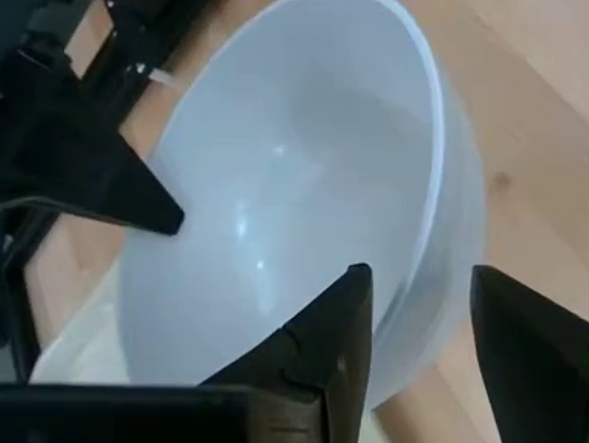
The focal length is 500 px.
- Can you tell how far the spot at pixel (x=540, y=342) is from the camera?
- 6.7 cm
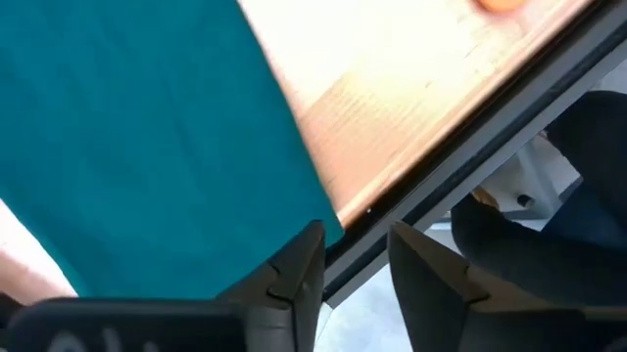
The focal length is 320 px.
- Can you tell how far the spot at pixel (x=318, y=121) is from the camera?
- 13.3 cm
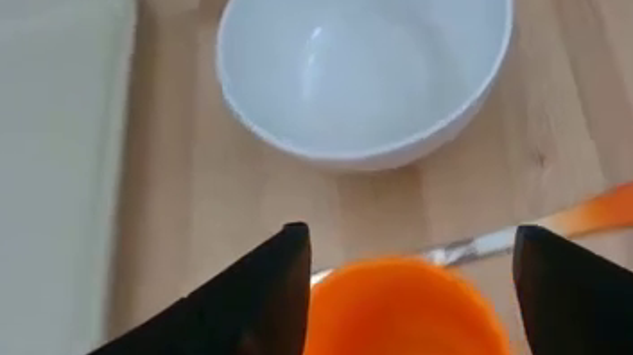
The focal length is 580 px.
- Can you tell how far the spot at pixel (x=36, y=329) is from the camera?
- 35.0 cm
